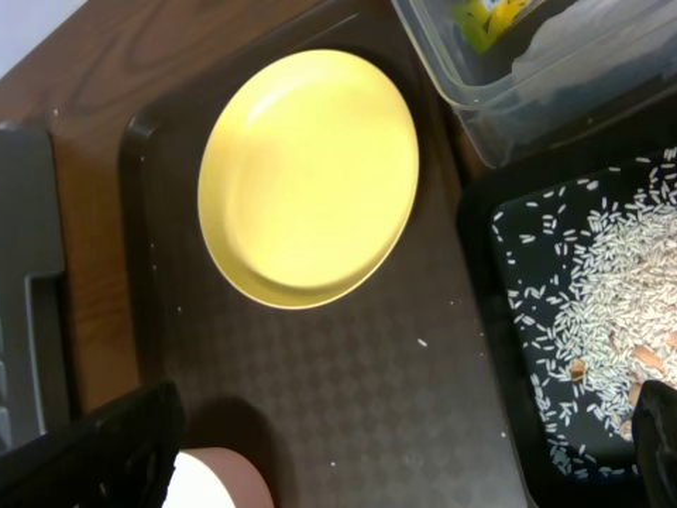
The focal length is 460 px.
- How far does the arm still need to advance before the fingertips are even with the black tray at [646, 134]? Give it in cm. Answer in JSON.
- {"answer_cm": 18.5}
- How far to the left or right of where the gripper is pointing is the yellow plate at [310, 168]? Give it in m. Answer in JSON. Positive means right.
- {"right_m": -0.069}
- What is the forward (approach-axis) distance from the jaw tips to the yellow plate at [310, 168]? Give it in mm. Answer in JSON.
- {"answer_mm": 259}
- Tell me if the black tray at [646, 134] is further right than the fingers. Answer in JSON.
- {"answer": true}
